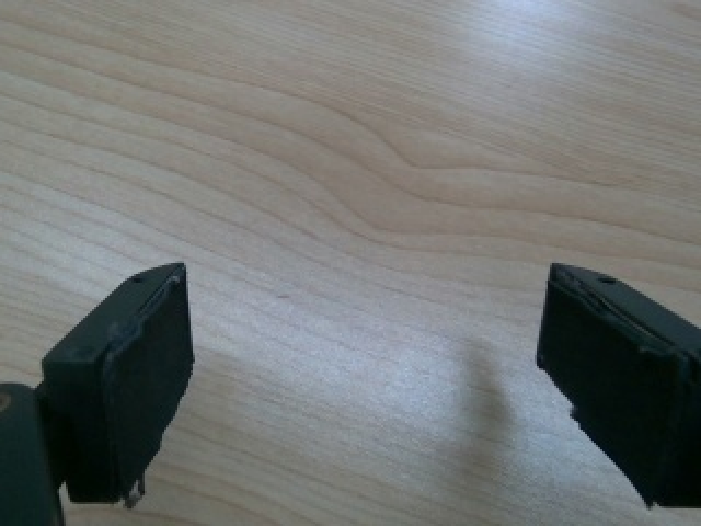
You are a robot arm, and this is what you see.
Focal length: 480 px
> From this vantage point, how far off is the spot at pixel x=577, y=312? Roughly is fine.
Approximately 3 in.
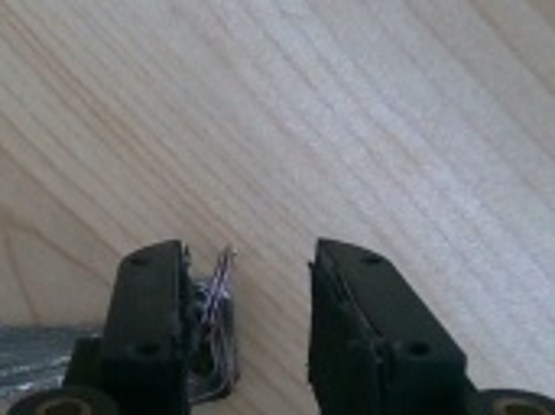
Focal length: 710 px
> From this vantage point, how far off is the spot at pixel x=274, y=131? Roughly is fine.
Approximately 6 in.
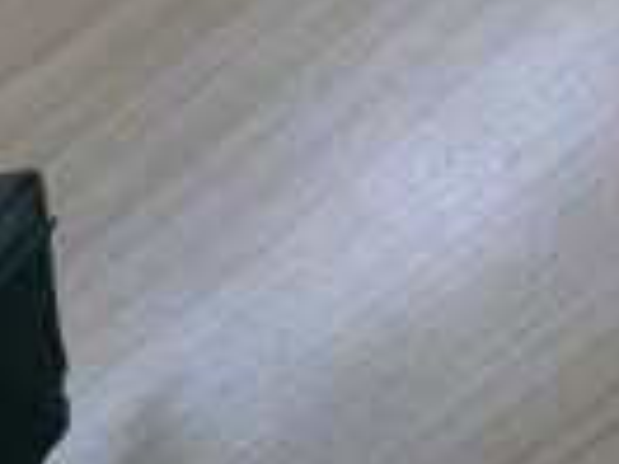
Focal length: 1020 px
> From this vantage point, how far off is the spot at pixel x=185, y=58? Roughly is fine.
Approximately 6 in.
